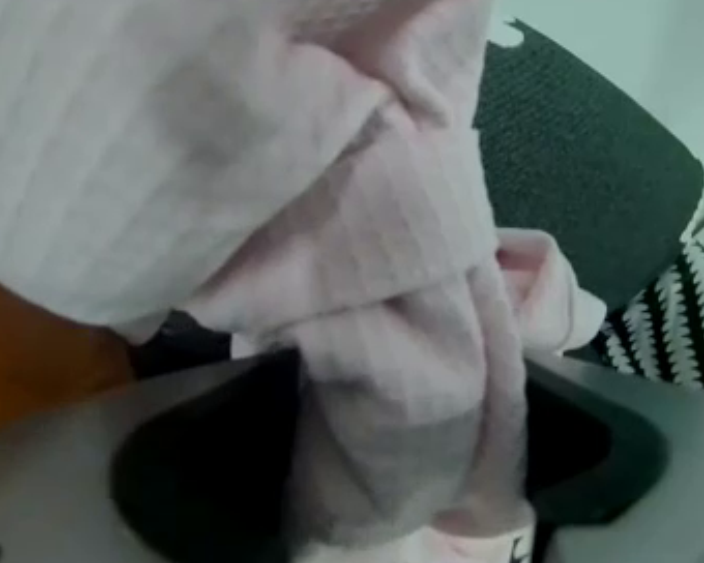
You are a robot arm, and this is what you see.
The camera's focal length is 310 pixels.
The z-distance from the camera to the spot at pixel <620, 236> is 0.247 m.
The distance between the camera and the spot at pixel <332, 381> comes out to 0.075 m.
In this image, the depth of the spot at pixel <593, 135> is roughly 0.165 m.
